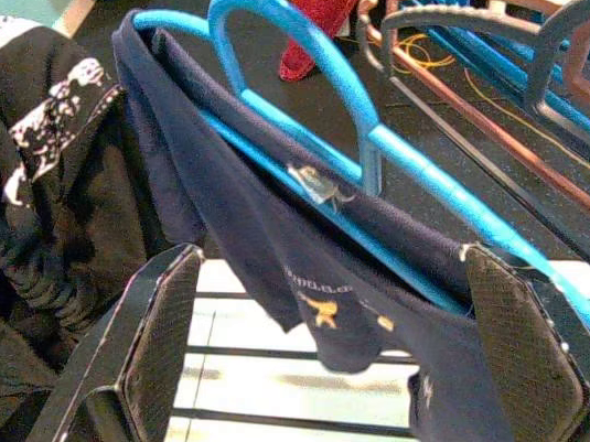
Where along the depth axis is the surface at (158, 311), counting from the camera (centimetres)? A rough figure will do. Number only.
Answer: 8
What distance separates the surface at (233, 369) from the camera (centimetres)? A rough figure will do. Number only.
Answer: 91
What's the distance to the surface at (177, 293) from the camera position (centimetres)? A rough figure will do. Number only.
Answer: 9
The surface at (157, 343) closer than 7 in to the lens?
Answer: Yep
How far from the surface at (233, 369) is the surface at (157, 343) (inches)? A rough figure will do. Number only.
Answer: 35
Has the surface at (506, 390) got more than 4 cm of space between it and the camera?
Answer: Yep
